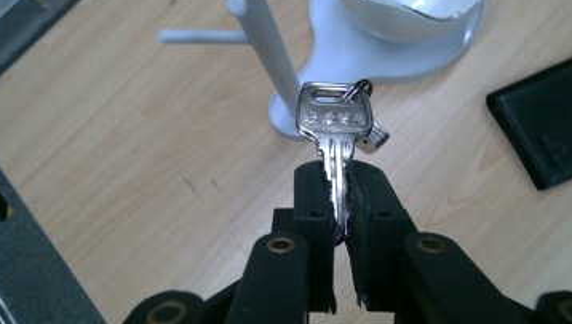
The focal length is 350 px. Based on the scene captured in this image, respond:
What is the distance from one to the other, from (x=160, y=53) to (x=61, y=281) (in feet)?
3.114

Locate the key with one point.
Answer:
(333, 144)

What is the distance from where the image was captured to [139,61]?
0.399 m

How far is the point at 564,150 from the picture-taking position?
27.4 centimetres

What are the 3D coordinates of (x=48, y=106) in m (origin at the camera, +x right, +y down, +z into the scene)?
(-0.273, -0.064, 0.410)

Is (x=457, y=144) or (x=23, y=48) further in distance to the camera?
(x=23, y=48)

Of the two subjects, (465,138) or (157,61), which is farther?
(157,61)

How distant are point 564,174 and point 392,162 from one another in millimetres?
137

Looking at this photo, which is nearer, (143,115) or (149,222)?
(149,222)

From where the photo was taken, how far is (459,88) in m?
0.318

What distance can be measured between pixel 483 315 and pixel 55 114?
0.466 meters

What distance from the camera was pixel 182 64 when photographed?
386 millimetres

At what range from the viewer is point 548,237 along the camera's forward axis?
274mm

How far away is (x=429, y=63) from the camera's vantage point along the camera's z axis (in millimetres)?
316

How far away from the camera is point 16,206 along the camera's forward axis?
112.2 cm

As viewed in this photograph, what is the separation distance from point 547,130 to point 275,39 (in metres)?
0.239

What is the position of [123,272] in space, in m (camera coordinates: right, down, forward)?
(-0.159, 0.109, 0.345)

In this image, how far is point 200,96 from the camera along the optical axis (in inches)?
14.66
